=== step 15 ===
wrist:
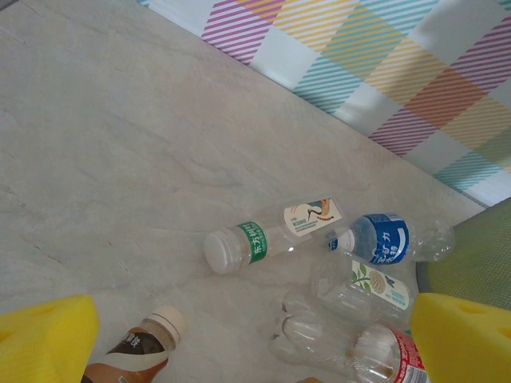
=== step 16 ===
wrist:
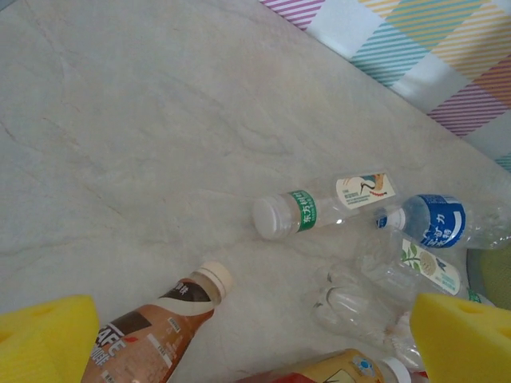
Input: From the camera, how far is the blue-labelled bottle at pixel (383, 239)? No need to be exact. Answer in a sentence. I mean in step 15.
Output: The blue-labelled bottle at pixel (383, 239) sits about 370 millimetres away.
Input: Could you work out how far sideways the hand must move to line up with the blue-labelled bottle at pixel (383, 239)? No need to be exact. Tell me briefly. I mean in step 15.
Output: Roughly 157 millimetres right for the blue-labelled bottle at pixel (383, 239).
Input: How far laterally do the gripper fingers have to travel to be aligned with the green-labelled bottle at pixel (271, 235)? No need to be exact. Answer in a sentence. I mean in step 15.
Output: My estimate is 20 millimetres right.
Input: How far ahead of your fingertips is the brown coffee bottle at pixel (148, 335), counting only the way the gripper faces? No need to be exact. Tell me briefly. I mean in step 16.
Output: The brown coffee bottle at pixel (148, 335): 69 millimetres.
